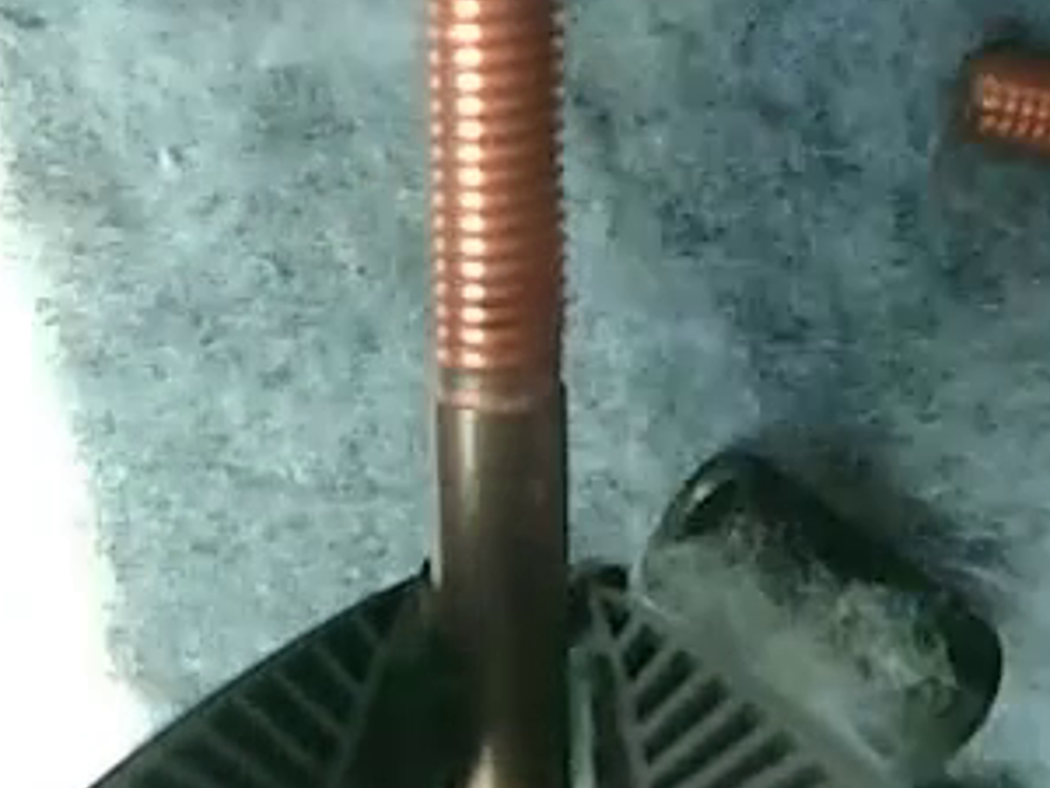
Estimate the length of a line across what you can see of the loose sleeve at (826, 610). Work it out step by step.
Real size ~ 3.9 cm
Endpoints: (672, 500), (982, 722)
Apparent size = sqrt((982 - 672)**2 + (722 - 500)**2) = 381 px
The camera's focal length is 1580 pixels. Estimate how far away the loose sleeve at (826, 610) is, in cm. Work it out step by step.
Distance from the camera = focal length * real size / apparent size = 1580 * 3.9 / 381 = 16.2 cm
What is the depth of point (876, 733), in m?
0.164
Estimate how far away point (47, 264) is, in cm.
16.1
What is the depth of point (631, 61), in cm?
15.1
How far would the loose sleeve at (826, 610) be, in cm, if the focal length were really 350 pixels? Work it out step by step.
Distance from the camera = focal length * real size / apparent size = 350 * 3.9 / 381 = 3.6 cm
